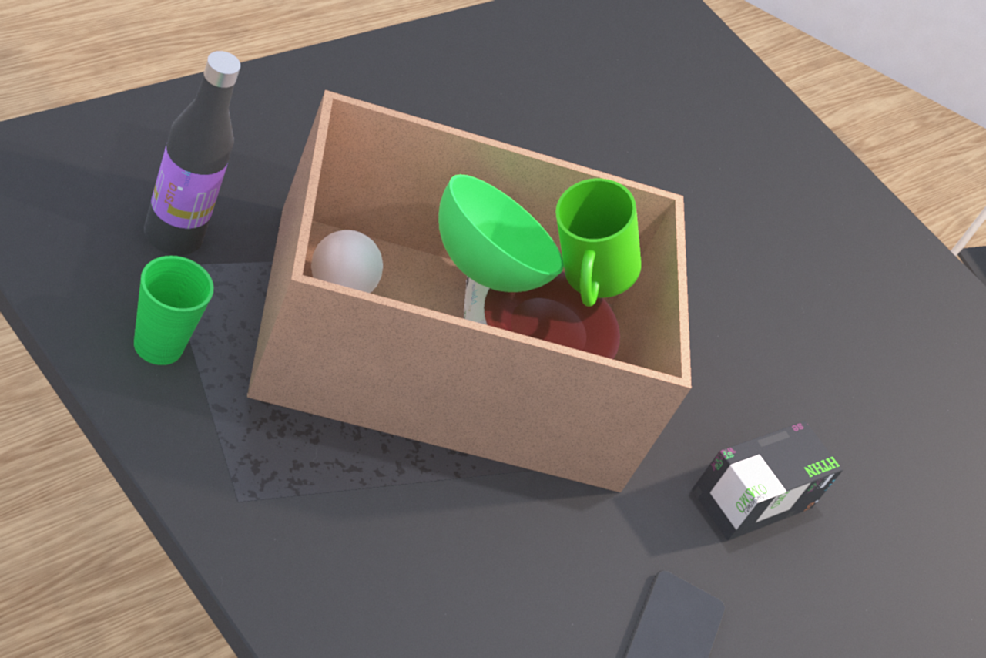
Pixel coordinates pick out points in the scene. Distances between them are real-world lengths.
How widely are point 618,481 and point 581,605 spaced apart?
14.8cm

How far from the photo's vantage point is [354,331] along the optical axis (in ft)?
5.055

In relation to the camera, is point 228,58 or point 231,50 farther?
point 231,50

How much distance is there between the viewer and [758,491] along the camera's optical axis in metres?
1.662

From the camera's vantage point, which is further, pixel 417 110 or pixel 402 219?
pixel 417 110

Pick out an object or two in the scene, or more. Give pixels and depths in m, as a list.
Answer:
- cup [166, 323]: 1.550 m
- bottle [194, 162]: 1.608 m

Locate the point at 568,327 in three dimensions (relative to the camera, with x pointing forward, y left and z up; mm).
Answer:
(1703, -75, 1)

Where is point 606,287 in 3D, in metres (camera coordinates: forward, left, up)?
(1.660, -0.110, 0.041)

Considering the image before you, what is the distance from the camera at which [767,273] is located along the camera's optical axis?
6.527ft

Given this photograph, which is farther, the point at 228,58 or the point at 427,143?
the point at 427,143

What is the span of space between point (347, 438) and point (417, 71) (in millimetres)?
566

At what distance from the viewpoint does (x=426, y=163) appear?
172.4 centimetres

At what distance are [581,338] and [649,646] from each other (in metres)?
0.313

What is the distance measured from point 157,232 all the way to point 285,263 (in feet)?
0.545

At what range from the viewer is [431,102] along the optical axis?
6.513 feet

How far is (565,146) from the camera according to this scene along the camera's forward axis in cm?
201.4

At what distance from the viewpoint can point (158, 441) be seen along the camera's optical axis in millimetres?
1548

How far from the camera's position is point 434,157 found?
67.64 inches
